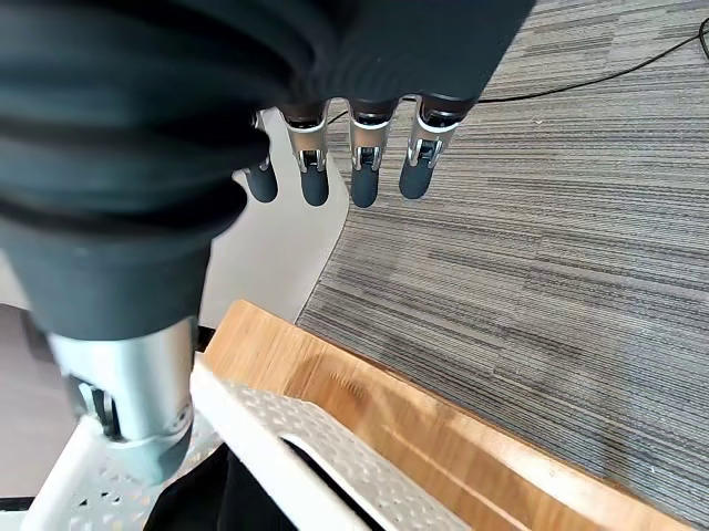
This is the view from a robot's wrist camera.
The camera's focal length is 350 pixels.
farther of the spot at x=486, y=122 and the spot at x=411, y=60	The spot at x=486, y=122
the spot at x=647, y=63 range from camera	0.721 m
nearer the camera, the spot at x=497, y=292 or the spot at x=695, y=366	The spot at x=695, y=366
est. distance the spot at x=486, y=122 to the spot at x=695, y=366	0.679 m
